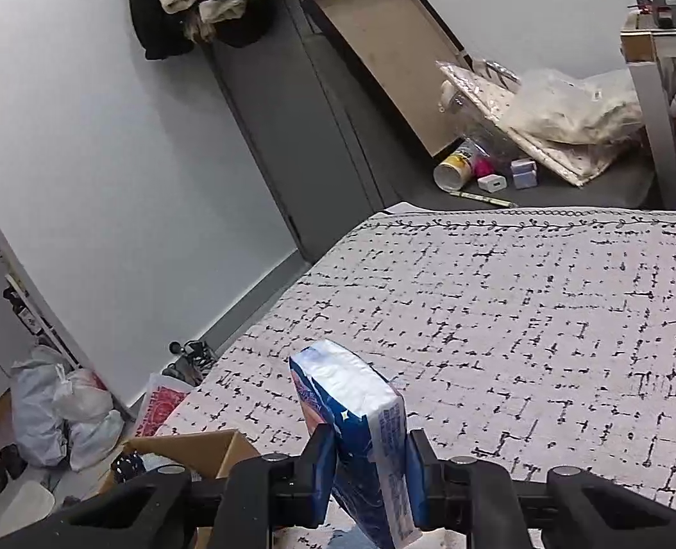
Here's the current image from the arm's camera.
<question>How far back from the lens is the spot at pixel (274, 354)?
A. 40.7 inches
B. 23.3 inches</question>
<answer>B</answer>
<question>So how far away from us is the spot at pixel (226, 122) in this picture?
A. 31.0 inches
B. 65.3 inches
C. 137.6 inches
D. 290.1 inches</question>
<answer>B</answer>
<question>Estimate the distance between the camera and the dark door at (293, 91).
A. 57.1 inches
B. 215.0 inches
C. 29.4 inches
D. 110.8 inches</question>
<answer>A</answer>
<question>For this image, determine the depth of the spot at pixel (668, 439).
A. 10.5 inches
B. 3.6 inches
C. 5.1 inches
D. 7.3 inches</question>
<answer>A</answer>
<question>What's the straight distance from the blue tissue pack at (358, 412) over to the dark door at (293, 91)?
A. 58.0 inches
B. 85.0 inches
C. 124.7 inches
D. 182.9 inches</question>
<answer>A</answer>
